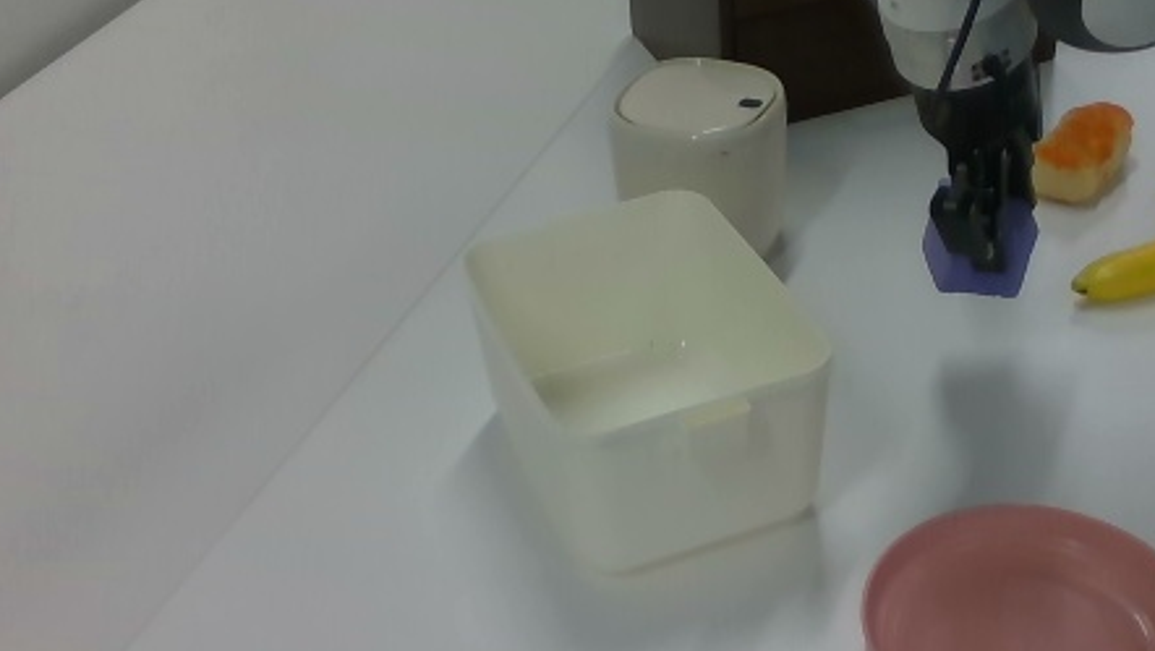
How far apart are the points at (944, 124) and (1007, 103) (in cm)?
4.1
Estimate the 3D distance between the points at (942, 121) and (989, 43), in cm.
7.5
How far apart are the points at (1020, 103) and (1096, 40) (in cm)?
15.7
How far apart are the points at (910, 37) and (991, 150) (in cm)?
12.1
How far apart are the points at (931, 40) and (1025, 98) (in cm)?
9.2
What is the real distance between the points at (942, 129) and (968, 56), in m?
0.073
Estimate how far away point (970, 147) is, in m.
1.001
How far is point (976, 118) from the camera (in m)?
0.982
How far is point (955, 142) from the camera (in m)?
1.002
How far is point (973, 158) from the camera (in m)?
1.007
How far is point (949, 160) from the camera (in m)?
1.017
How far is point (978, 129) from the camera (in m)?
0.988
